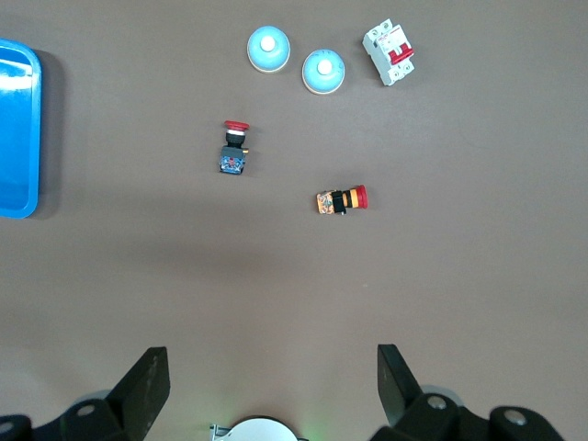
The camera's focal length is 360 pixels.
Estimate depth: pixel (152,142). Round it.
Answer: ~22 inches
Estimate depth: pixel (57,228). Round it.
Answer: ~23 inches
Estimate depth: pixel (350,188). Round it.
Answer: ~23 inches
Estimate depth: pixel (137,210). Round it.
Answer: ~23 inches
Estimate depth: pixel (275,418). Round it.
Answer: ~26 inches
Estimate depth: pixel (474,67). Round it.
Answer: ~21 inches
